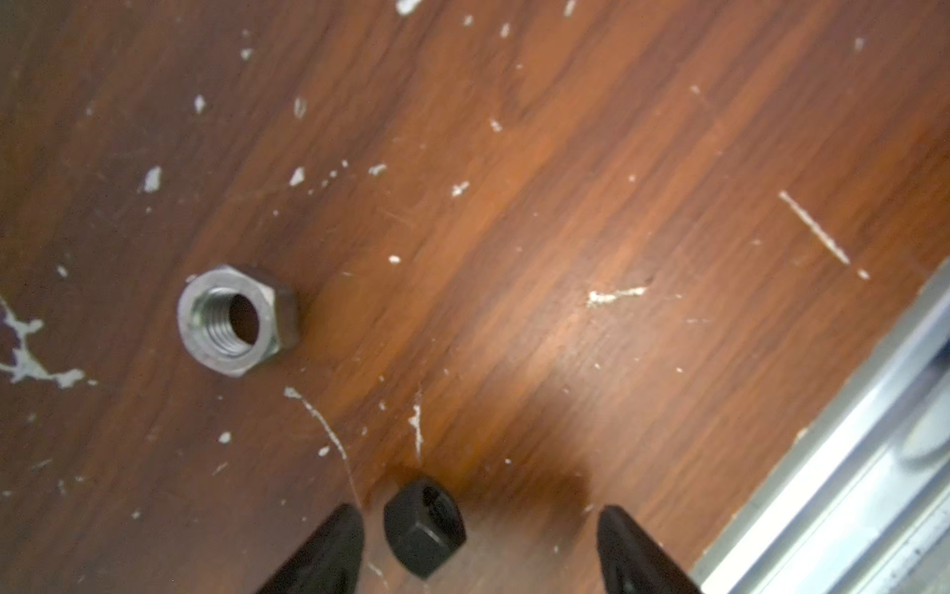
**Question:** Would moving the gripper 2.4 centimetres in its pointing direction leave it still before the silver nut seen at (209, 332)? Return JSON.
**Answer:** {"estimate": false}

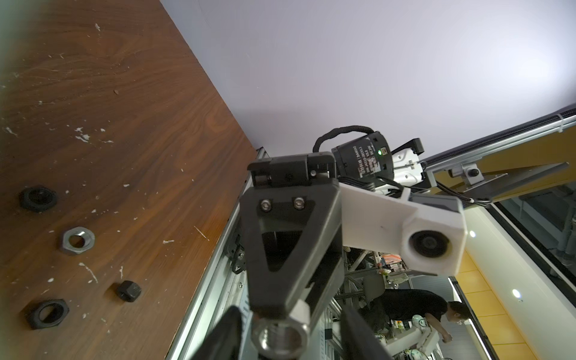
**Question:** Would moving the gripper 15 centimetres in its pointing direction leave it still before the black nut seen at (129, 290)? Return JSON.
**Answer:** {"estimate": false}

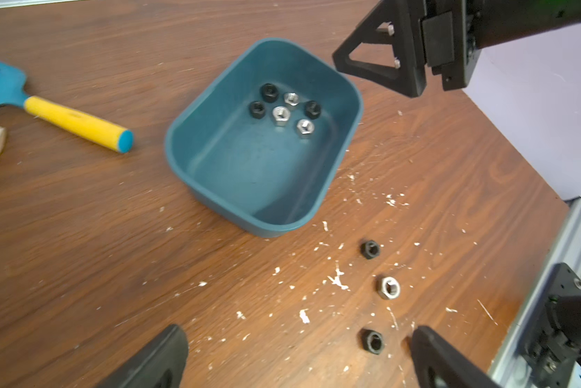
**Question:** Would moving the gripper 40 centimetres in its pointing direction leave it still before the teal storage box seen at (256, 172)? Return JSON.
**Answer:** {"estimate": false}

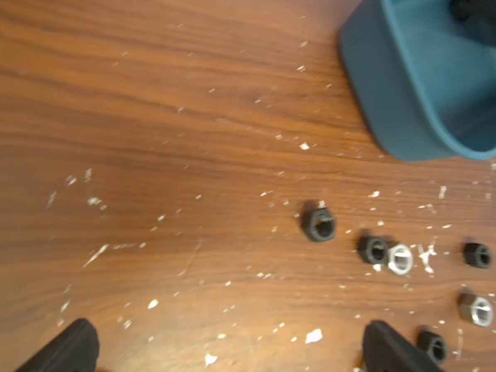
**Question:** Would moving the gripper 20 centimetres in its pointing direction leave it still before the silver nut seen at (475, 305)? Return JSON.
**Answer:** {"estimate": false}

